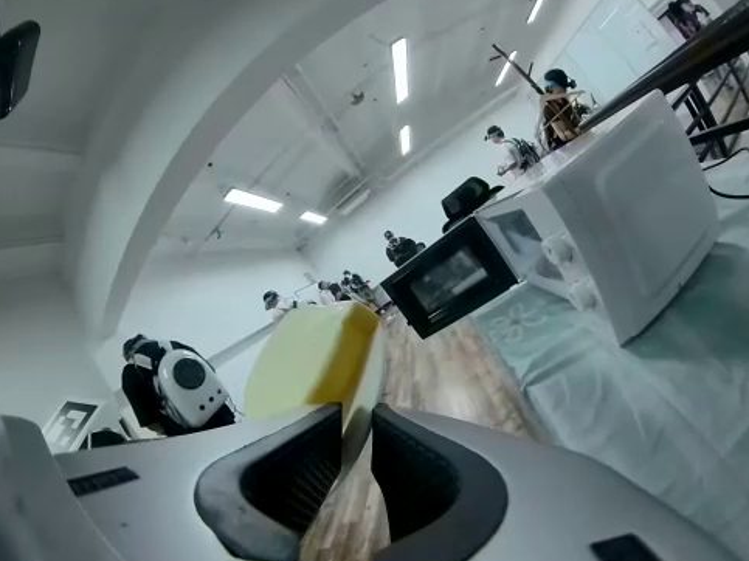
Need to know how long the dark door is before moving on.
~34.2 centimetres
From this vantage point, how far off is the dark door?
~67.0 centimetres
